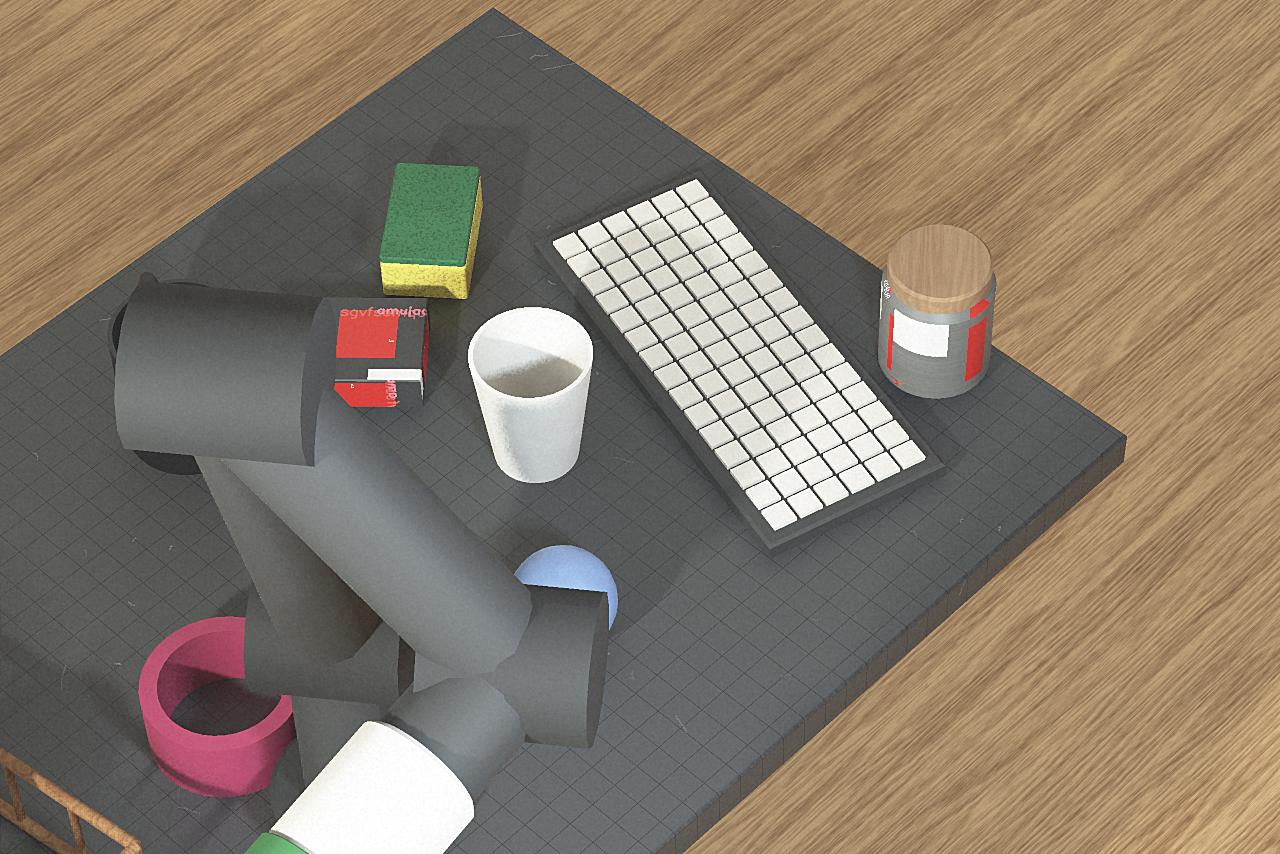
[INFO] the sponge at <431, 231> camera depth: 2.32 meters
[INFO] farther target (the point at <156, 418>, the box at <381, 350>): The box at <381, 350>
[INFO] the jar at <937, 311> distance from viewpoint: 2.20 meters
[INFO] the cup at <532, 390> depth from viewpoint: 2.25 meters
